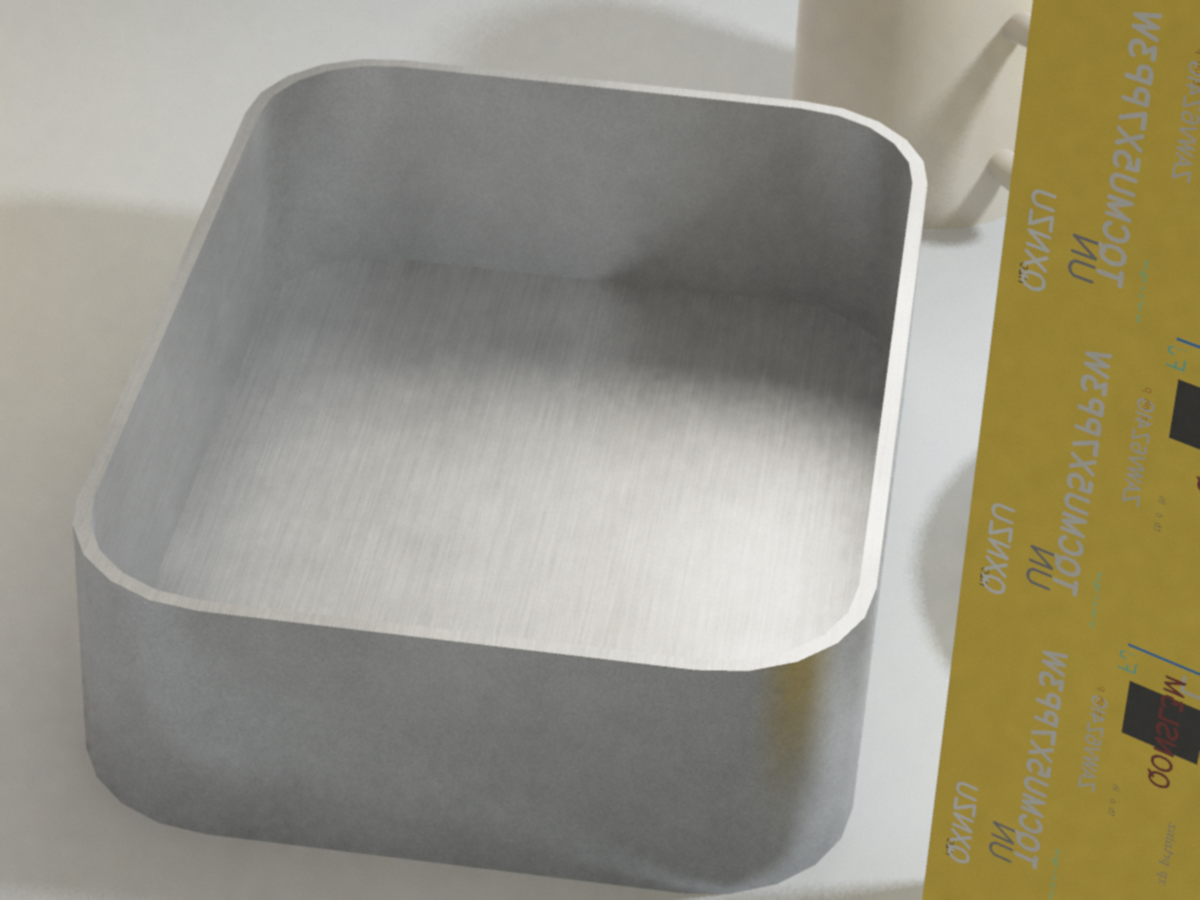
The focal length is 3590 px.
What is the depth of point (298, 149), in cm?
105.9
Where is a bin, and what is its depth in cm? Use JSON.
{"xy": [510, 466], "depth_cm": 100.9}
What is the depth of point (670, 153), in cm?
105.9
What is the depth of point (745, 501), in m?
1.00
